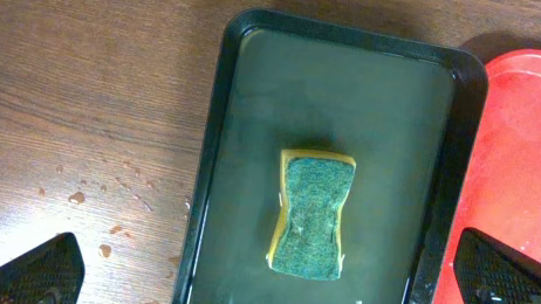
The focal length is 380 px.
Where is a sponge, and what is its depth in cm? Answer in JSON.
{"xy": [306, 256], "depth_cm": 28.7}
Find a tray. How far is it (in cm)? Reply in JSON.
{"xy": [326, 87], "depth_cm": 30.5}
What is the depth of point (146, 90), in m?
0.315
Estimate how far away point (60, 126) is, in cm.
32.0
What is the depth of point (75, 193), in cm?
32.3
